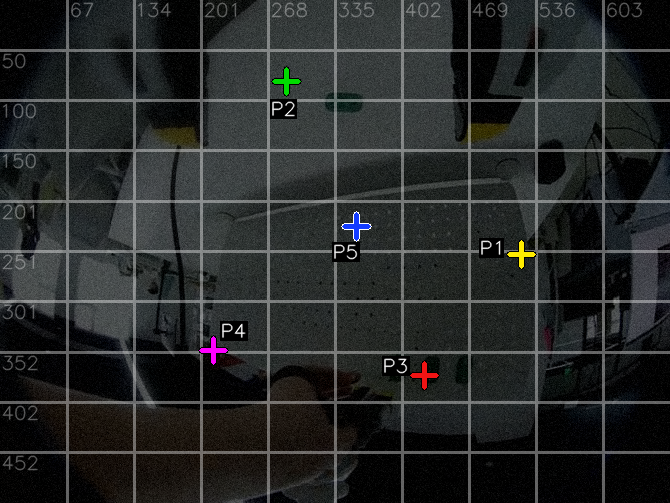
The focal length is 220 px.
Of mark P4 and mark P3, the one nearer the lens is mark P3.
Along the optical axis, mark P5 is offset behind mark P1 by 157 mm.
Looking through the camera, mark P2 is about 204 mm away.
